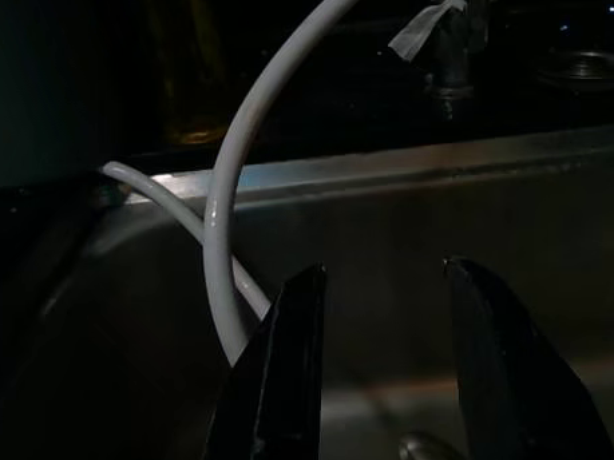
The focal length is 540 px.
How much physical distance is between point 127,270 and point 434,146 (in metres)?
0.211

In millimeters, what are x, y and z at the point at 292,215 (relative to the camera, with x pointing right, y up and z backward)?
(-9, 10, -358)

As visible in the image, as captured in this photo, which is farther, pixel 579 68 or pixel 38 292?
pixel 579 68

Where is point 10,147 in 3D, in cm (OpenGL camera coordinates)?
(-17.1, 4.8, -32.0)

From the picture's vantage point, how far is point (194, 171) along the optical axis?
36.6cm

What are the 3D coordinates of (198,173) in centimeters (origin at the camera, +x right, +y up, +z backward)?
(-7.2, 3.8, -36.5)

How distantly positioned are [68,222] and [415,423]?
28.1cm

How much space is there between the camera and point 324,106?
0.396 metres

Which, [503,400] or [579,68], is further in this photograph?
[579,68]

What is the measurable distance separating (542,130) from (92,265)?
0.299 meters

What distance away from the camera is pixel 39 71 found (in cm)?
30.7

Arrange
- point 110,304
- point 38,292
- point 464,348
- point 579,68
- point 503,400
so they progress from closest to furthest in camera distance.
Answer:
point 503,400
point 464,348
point 38,292
point 110,304
point 579,68

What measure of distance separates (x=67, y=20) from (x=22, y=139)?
7.3 centimetres

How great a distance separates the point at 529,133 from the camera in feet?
1.163

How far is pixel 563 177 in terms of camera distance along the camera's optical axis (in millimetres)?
348

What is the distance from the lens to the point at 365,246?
1.212ft

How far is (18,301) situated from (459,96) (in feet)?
0.983

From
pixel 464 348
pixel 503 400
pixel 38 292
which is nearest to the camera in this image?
pixel 503 400

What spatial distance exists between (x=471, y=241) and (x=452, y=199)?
0.035m

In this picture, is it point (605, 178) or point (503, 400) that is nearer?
point (503, 400)

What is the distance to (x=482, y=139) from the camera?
0.356 m

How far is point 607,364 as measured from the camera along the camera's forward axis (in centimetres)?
40.6

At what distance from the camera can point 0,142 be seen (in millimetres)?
318
